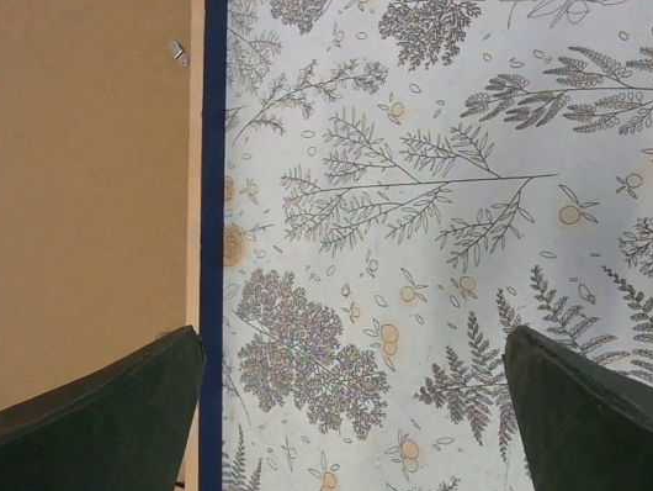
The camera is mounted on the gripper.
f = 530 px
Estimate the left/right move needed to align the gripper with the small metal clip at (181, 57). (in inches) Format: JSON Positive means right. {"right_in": -4.7}
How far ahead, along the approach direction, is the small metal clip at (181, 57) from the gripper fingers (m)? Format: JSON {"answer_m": 0.270}
